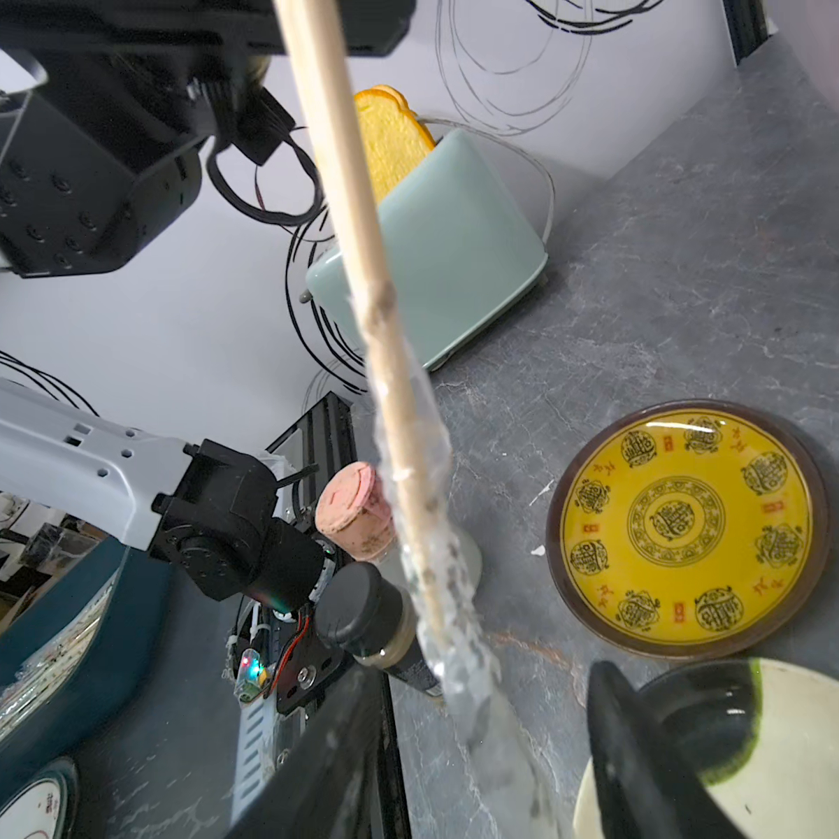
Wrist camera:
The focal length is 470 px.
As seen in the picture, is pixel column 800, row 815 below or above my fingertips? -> below
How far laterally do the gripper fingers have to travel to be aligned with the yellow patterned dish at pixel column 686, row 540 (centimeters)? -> 11.3 centimeters to the right
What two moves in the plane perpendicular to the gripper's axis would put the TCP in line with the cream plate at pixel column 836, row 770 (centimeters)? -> 13.4 centimeters to the right and 10.2 centimeters down
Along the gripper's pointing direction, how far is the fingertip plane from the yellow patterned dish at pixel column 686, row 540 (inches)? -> 5.6 inches
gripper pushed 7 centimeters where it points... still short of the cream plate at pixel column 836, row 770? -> nope
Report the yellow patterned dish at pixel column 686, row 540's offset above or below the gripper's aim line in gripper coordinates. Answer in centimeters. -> 8.5 centimeters down
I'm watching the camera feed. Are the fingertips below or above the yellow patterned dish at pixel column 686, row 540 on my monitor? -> below
